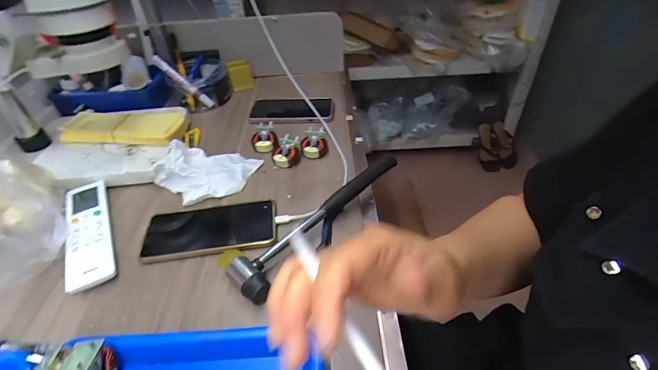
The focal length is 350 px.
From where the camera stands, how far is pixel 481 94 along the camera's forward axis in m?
1.510

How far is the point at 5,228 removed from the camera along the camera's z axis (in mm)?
349

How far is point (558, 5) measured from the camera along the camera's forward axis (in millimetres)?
1313

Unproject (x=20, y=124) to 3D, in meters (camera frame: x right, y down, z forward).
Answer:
(-0.484, -0.096, 0.549)

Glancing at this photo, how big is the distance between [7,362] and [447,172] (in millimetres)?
1538

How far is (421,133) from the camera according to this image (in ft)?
5.205

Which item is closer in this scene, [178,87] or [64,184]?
[64,184]

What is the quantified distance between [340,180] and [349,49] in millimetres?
985

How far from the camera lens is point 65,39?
0.453m

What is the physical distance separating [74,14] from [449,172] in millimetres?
1463

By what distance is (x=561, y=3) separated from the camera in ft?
4.294

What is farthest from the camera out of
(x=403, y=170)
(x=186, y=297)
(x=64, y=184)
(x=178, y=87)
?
(x=403, y=170)

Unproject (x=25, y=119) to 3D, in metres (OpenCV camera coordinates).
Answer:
(-0.478, -0.103, 0.551)

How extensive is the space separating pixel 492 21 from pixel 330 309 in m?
1.563

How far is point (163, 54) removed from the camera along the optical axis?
28.94 inches

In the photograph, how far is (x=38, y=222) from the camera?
0.374 meters

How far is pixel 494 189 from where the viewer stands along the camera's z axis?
1.564 meters

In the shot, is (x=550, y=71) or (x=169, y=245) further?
(x=550, y=71)

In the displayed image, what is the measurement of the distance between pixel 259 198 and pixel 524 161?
1474 millimetres

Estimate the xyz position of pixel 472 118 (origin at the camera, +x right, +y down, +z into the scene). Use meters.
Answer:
(0.659, -0.306, 1.604)

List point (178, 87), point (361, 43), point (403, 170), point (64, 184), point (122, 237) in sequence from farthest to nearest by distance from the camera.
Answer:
point (403, 170) → point (361, 43) → point (178, 87) → point (64, 184) → point (122, 237)

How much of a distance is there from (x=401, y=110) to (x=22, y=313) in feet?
4.908
